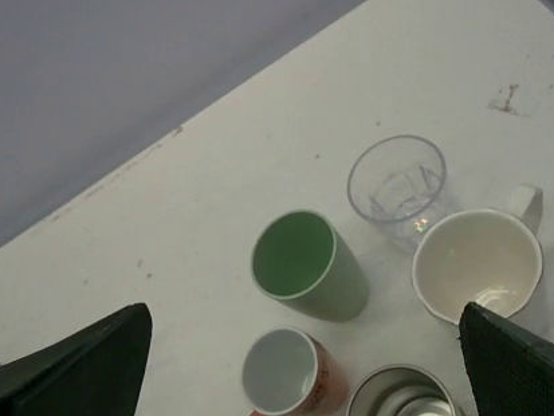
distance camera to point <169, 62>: 71.4 cm
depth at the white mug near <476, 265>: 37.4 cm
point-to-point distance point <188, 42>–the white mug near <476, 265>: 48.8 cm
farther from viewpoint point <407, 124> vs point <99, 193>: point <99, 193>
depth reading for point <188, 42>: 70.1 cm
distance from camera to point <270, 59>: 73.4 cm
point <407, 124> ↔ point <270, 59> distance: 25.3 cm
